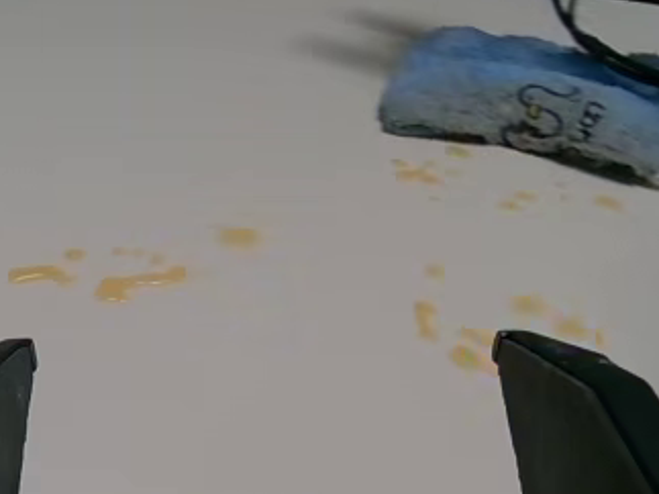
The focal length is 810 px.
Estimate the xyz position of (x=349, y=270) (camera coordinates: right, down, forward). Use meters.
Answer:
(0.008, 0.010, 0.352)

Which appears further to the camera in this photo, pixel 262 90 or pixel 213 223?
pixel 262 90

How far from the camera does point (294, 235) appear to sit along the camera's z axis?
36.8cm

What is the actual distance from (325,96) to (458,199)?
127 millimetres

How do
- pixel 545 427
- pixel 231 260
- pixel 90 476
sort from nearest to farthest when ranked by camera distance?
pixel 545 427 < pixel 90 476 < pixel 231 260

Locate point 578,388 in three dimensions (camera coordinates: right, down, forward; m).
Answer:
(0.031, 0.018, 0.105)

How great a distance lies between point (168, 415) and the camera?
0.845ft

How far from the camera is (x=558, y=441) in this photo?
10.9cm

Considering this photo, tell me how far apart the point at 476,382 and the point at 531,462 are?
190 mm

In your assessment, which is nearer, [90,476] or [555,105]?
[90,476]

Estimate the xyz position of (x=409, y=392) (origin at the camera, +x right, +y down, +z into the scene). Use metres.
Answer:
(0.028, 0.052, 0.292)

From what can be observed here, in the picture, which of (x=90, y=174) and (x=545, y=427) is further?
(x=90, y=174)

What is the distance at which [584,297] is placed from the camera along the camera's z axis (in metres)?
0.367

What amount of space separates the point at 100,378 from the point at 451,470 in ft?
0.395

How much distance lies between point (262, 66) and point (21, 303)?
0.289 metres

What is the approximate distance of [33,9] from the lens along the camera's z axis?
1.839ft

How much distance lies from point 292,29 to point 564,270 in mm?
311

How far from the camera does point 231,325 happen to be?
30.5 centimetres

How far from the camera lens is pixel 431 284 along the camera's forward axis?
35.4 centimetres

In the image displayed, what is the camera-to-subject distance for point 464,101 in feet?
1.593

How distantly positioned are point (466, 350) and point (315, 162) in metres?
0.153

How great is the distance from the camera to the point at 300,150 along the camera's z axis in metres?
0.442

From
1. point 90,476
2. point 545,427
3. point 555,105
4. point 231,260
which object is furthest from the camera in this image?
point 555,105
